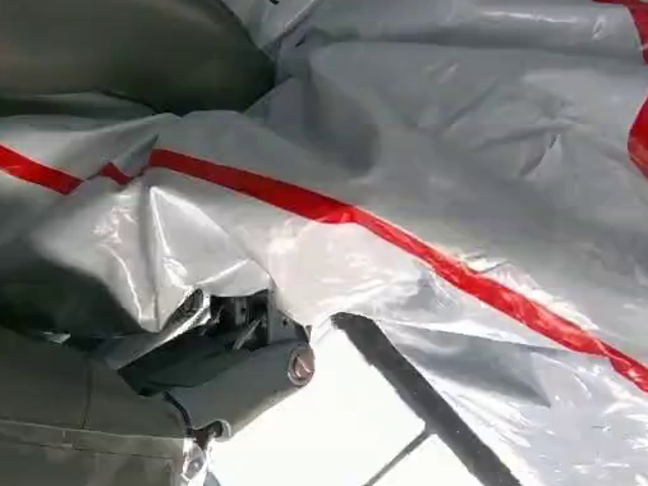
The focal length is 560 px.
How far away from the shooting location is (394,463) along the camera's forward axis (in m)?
2.805

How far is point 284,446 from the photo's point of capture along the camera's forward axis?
2983mm

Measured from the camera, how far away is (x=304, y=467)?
2.919 metres

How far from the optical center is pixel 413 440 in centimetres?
280.5

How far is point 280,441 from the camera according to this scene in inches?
117.95

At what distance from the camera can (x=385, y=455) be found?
281.9 centimetres

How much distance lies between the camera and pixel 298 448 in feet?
9.705

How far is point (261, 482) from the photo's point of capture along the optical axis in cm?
297.4

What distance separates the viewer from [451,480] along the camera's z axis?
2.712 metres
